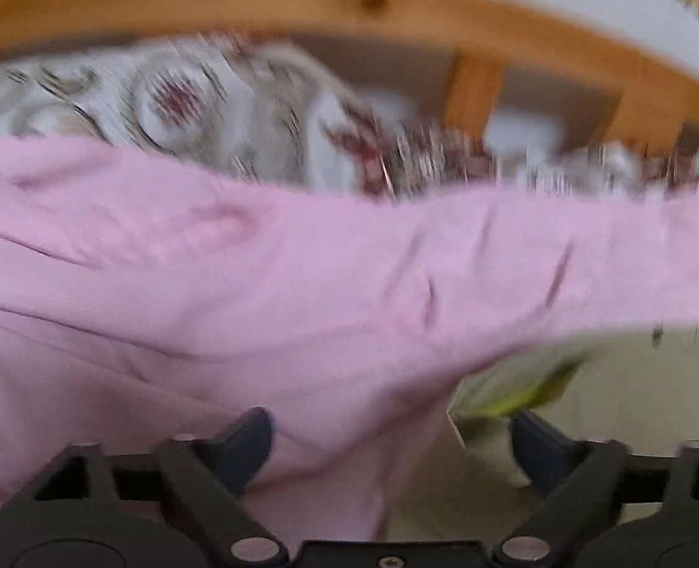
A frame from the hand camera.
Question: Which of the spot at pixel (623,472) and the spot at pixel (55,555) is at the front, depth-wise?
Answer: the spot at pixel (55,555)

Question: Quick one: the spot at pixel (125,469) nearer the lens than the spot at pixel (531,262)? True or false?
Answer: true

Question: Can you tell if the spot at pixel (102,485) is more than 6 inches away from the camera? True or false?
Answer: false

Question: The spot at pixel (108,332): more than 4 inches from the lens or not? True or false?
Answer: true

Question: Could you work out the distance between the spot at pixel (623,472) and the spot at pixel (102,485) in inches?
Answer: 4.1 inches

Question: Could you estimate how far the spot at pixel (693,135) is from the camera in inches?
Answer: 17.3 inches

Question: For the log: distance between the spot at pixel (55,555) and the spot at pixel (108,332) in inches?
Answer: 5.4 inches

